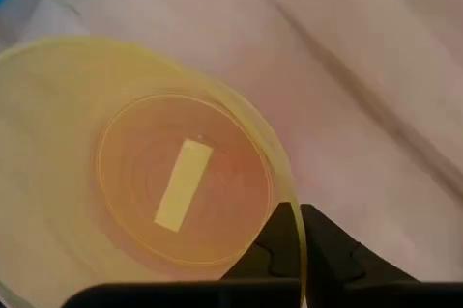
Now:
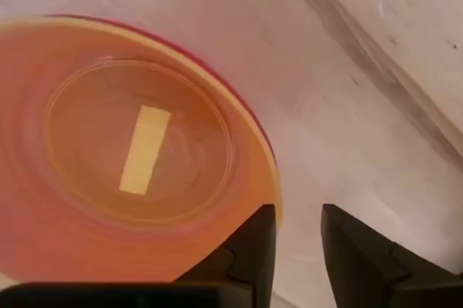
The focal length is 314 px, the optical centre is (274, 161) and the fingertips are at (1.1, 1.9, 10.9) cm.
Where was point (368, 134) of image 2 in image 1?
[380, 170]
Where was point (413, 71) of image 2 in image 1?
[411, 121]
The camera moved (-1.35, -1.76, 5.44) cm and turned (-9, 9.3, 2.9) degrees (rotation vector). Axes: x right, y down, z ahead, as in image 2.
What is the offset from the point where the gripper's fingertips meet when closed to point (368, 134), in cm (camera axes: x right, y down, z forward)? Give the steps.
Match in image 1: (380, 170)
Lens distortion: small
Without the rotation = (380, 170) rotated by (9, -9.3, -2.9) degrees = (325, 117)
Shift in x = 325 - 368 = -43 px
Pixels from centre = 325 - 274 = 51 px
Depth = (focal length × move right - pixels from centre × move ahead) / shift = (314 × (-1.35) - 51 × 5.44) / (-43) = (-423.9 - 277.44) / (-43) = -701.34 / (-43) = 16.3 cm
Right of the camera = (x - centre x) × depth / focal length = (368 - 274) × 16.3 / 314 = 4.9 cm
Down from the camera = (y - centre y) × depth / focal length = (134 - 161) × 16.3 / 314 = -1.4 cm
From the fingertips = (right, down, depth) - fingertips = (4.9, -1.4, 16.3) - (1.1, 1.9, 10.9) = (3.8, -3.3, 5.4) cm
If I closed now, would that point be between the fingertips? no
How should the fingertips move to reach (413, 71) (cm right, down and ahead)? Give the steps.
Match in image 1: (411, 121)
Lens distortion: small
Without the rotation = (411, 121) rotated by (9, -9.3, -2.9) degrees = (354, 67)
Shift in x = 354 - 413 = -59 px
Pixels from centre = 354 - 274 = 80 px
Depth = (focal length × move right - pixels from centre × move ahead) / shift = (314 × (-1.35) - 80 × 5.44) / (-59) = (-423.9 - 435.2) / (-59) = -859.1 / (-59) = 14.6 cm
Right of the camera = (x - centre x) × depth / focal length = (413 - 274) × 14.6 / 314 = 6.5 cm
Down from the camera = (y - centre y) × depth / focal length = (71 - 161) × 14.6 / 314 = -4.2 cm
From the fingertips = (right, down, depth) - fingertips = (6.5, -4.2, 14.6) - (1.1, 1.9, 10.9) = (5.4, -6.1, 3.7) cm
If I closed now, would that point be between the fingertips? no
